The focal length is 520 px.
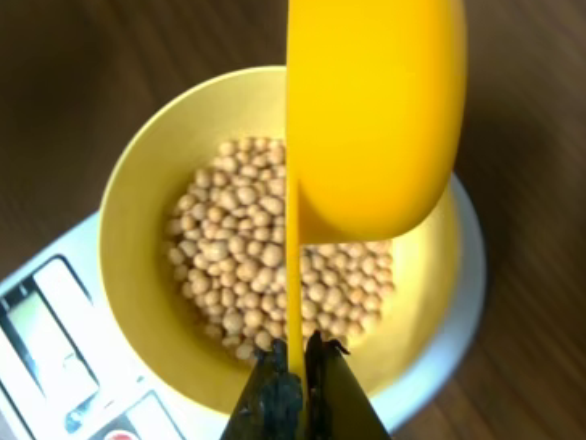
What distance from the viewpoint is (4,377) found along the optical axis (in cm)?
22.8

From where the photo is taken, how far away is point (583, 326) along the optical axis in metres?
0.251

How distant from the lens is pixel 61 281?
231 millimetres

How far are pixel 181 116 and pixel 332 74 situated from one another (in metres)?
0.105

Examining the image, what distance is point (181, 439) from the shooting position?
0.219 metres

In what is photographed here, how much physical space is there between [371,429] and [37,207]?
24.0cm

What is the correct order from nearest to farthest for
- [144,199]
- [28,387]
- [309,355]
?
[309,355], [144,199], [28,387]

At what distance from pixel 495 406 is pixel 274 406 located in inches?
8.11

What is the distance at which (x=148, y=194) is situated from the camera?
0.193 m

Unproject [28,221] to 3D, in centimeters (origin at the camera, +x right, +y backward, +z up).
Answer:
(-13.2, -25.8, -0.1)

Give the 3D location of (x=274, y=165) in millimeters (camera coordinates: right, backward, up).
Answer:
(-8, -212, 22)

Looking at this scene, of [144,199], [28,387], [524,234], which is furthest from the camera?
[524,234]

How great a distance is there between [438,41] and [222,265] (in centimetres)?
12.8

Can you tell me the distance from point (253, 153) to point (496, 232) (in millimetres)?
130

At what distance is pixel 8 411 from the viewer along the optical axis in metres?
0.226

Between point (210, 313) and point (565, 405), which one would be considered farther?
point (565, 405)

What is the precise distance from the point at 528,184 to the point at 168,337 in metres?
0.191

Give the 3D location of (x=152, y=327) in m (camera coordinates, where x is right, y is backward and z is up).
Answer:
(-0.049, -0.180, -0.037)

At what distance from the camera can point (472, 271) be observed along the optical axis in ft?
0.710

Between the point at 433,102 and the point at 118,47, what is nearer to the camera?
the point at 433,102

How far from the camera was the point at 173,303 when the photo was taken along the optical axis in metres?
0.199

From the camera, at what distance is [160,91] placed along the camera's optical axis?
271mm

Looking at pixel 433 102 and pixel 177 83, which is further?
pixel 177 83
